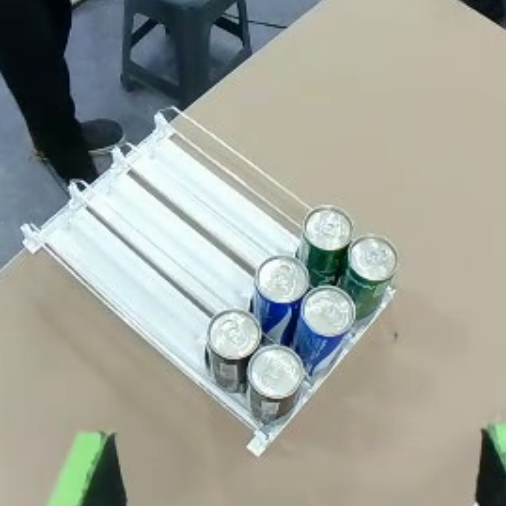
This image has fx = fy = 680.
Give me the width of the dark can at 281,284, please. about 1.8 inches
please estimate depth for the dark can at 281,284 about 25.3 inches
